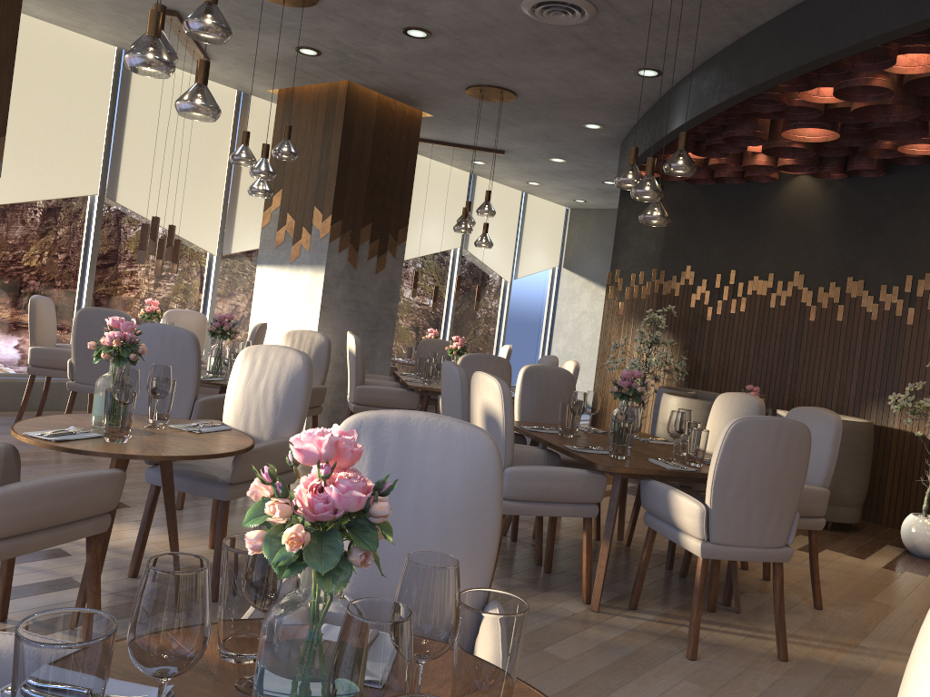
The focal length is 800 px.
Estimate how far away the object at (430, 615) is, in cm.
107.5
